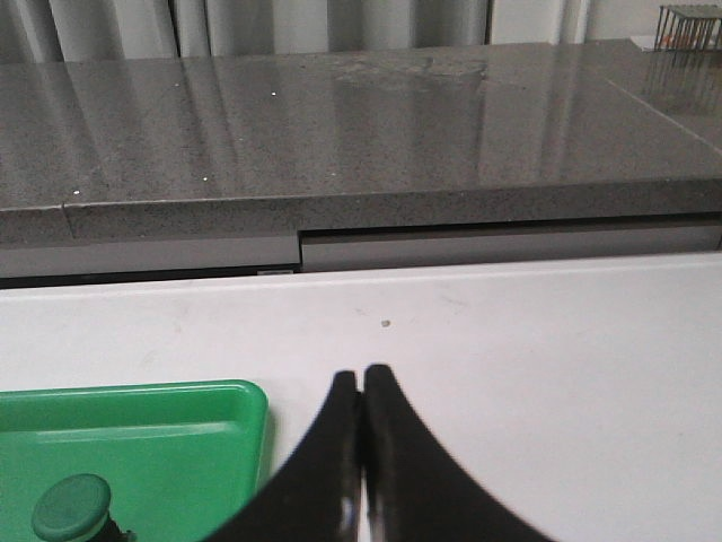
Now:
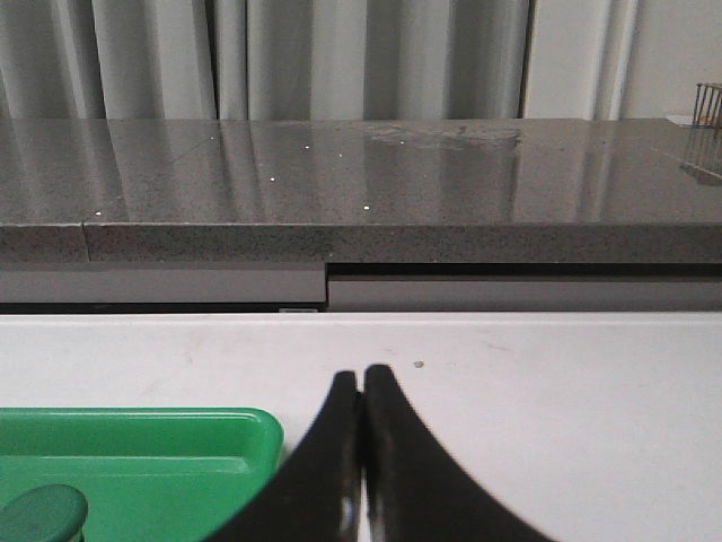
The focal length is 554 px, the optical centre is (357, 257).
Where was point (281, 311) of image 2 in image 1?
[259, 273]
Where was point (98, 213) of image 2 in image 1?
[76, 193]
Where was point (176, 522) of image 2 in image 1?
[182, 482]
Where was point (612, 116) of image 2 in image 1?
[577, 38]
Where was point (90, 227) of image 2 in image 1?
[71, 208]
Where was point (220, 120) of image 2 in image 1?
[182, 58]
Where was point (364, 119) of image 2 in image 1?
[330, 50]
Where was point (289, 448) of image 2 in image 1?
[273, 411]
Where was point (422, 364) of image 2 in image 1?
[389, 322]
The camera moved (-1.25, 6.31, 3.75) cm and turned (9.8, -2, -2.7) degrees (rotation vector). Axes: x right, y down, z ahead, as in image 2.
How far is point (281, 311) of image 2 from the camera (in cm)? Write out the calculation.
In image 1: (259, 273)
Lens distortion: small
Without the rotation = (259, 273) rotated by (-9.8, 2, 2.7) degrees = (274, 365)
Disparity in y = 365 - 311 = 54 px
Pixels from centre = 365 - 257 = 108 px
Depth = (focal length * move down - pixels from centre * move ahead) / disparity = (554 * 6.31 - 108 * 3.75) / 54 = (3495.74 - 405) / 54 = 3090.74 / 54 = 57.2 cm
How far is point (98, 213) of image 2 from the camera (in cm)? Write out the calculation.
In image 1: (76, 193)
Lens distortion: small
Without the rotation = (76, 193) rotated by (-9.8, 2, 2.7) degrees = (103, 276)
Disparity in y = 276 - 213 = 63 px
Pixels from centre = 276 - 257 = 19 px
Depth = (focal length * move down - pixels from centre * move ahead) / disparity = (554 * 6.31 - 19 * 3.75) / 63 = (3495.74 - 71.25) / 63 = 3424.49 / 63 = 54.4 cm
